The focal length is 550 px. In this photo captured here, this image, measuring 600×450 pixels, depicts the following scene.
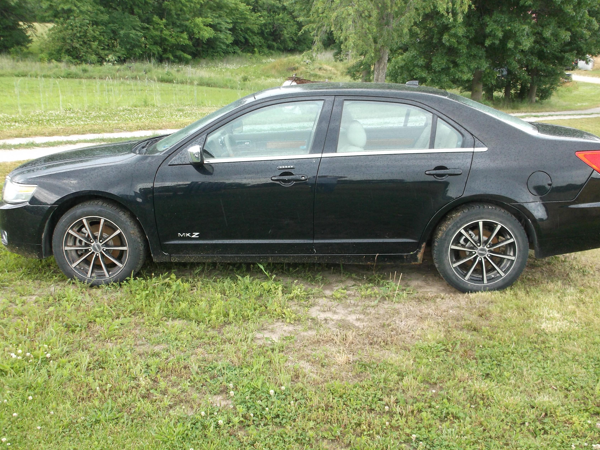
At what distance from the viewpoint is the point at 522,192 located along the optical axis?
4.30m

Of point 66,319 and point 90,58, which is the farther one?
point 90,58

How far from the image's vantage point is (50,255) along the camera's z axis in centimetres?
458

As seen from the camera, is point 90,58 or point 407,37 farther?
point 90,58

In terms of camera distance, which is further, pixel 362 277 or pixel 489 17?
pixel 489 17

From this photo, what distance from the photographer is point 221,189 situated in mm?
4373

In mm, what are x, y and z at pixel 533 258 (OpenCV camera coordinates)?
(2273, 331, 5390)

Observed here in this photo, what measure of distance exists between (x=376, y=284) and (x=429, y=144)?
1276 mm

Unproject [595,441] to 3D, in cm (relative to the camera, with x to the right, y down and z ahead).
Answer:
(150, 110, 283)

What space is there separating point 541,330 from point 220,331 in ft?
7.45

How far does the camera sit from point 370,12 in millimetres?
17575

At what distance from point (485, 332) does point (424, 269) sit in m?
1.36

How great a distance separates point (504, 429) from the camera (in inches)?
115

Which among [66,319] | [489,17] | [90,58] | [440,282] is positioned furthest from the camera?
[90,58]

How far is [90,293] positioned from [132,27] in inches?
2002

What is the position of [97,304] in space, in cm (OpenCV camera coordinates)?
(-157, 61, 425)

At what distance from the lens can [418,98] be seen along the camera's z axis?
4485 millimetres

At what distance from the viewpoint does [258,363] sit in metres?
3.45

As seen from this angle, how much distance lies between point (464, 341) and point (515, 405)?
28.3 inches

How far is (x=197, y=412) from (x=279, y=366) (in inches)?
23.5

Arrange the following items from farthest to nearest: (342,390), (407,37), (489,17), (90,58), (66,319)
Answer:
(90,58), (489,17), (407,37), (66,319), (342,390)

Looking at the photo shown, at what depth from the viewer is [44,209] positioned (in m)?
4.46

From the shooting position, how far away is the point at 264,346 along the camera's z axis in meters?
3.69
